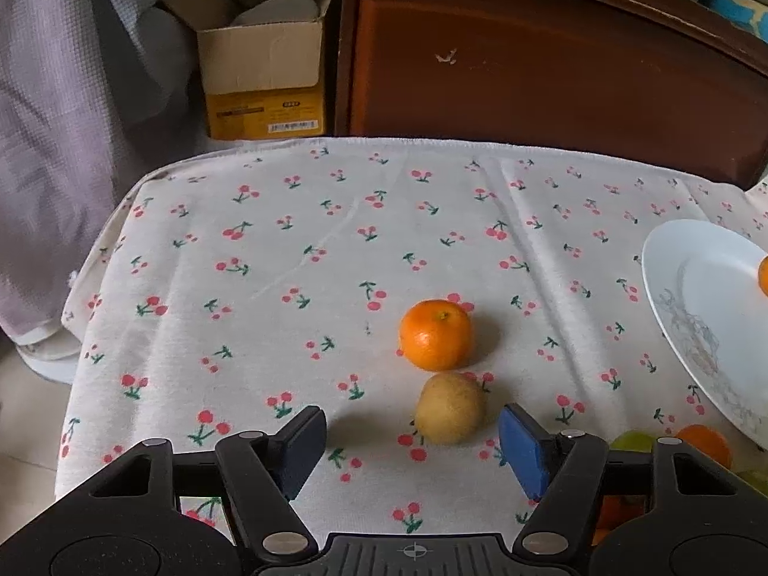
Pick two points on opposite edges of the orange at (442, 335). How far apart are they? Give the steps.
Physical span ≈ 3.1 cm
Endpoints: (399, 335), (472, 335)
Span in the image = 472 - 399 = 73 px
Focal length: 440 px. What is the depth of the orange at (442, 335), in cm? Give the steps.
Distance from the camera = focal length * physical span / span in the image = 440 * 3.1 / 73 = 18.7 cm
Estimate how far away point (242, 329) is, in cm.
19.4
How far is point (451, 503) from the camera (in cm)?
15.6
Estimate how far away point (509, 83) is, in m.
0.296
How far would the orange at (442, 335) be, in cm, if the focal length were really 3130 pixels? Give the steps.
Distance from the camera = focal length * physical span / span in the image = 3130 * 3.1 / 73 = 132.9 cm
